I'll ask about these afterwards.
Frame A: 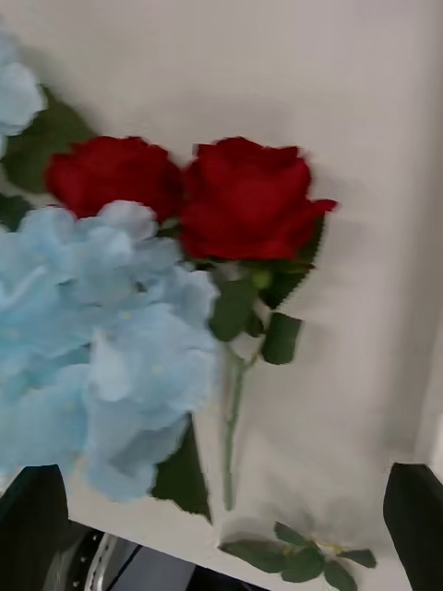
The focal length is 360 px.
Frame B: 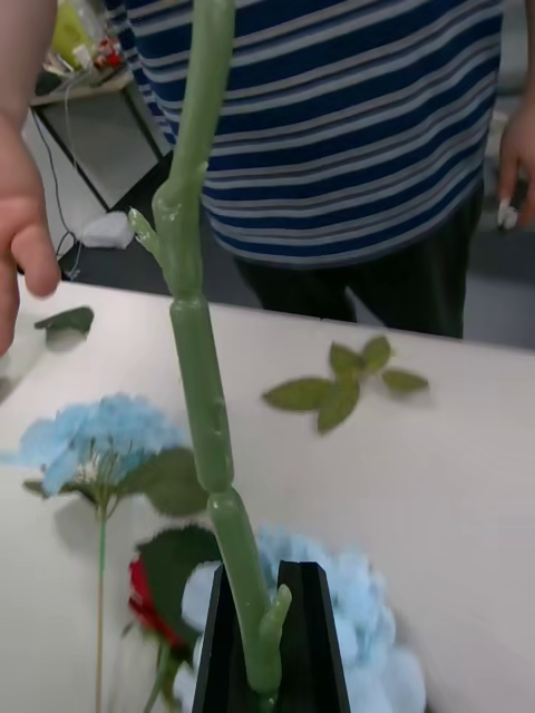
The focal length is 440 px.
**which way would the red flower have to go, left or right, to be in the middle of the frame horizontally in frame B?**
Right

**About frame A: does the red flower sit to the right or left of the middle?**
Left

